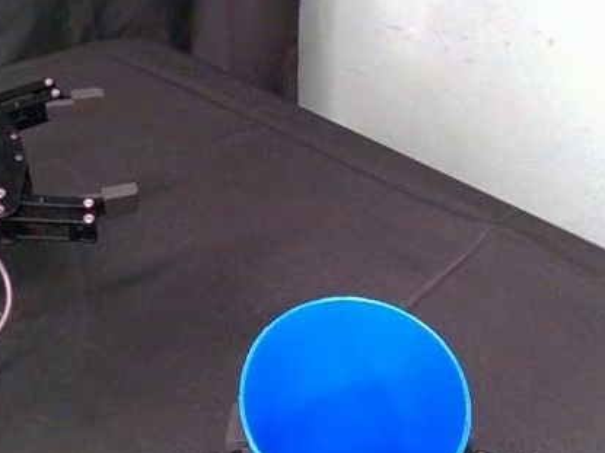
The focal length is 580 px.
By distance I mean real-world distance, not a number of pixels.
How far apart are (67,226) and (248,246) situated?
0.160 meters

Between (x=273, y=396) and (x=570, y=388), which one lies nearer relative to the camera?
(x=273, y=396)

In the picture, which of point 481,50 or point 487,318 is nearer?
point 487,318

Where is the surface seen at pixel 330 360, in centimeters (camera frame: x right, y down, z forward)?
(0.9, 4.1, 17.5)

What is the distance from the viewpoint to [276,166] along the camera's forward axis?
0.528 m

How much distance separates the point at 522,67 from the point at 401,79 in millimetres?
195

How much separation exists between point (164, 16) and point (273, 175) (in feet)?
1.350

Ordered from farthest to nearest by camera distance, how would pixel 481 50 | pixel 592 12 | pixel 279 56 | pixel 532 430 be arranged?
1. pixel 279 56
2. pixel 481 50
3. pixel 592 12
4. pixel 532 430

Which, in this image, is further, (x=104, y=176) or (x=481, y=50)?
(x=481, y=50)

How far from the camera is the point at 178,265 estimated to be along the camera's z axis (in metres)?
0.420

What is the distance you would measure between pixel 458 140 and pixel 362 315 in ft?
2.297

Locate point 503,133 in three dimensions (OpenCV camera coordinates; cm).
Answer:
(26.8, -12.4, 76.1)

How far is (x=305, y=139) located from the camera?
57.0 centimetres

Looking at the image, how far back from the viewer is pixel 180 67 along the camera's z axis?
708mm

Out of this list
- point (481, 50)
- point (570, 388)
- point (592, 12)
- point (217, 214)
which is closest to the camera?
point (570, 388)

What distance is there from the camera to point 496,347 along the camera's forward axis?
36.0cm

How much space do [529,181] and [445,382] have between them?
0.667 m

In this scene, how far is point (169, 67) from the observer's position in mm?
708

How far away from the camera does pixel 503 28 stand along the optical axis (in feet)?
2.301

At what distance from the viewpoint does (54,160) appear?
535 mm

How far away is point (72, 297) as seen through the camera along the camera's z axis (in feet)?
1.290

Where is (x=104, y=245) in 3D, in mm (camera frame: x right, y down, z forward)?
(-151, 15, 438)

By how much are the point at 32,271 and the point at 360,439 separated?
31.6 centimetres
